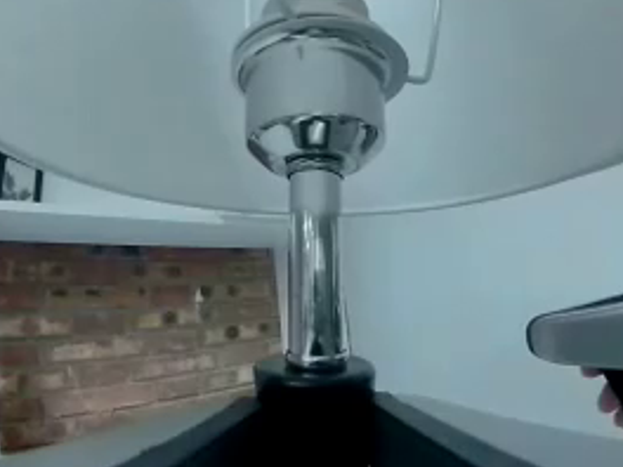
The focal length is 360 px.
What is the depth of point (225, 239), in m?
0.798
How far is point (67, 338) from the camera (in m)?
0.665
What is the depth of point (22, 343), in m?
0.604
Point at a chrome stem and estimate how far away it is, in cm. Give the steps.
Pixel: (317, 317)
Endpoints: (317, 166), (317, 369)
Size in the image = 369 - 166 = 203 px
Actual size ~ 5.9 cm
Depth = focal length * actual size / size in the image = 360 * 5.9 / 203 = 10.5 cm
